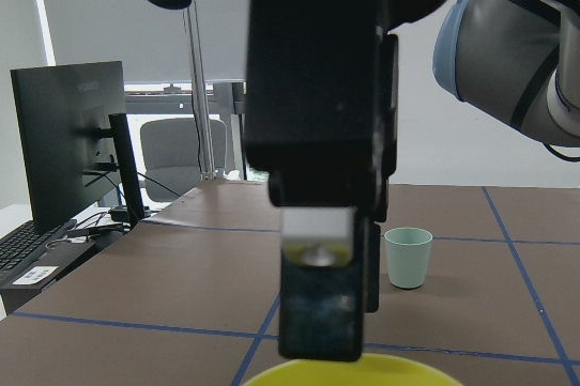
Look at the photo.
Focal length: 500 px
**Question:** The green cup at pixel (408, 244) width? In mm, please. A rough figure will do. Write numbers in words.
**Answer:** Sixty-six millimetres.

**Question:** How long is the green cup at pixel (408, 244) from one end to the other? In mm, please. A rough figure will do. Write numbers in words.
**Answer:** One hundred five millimetres.

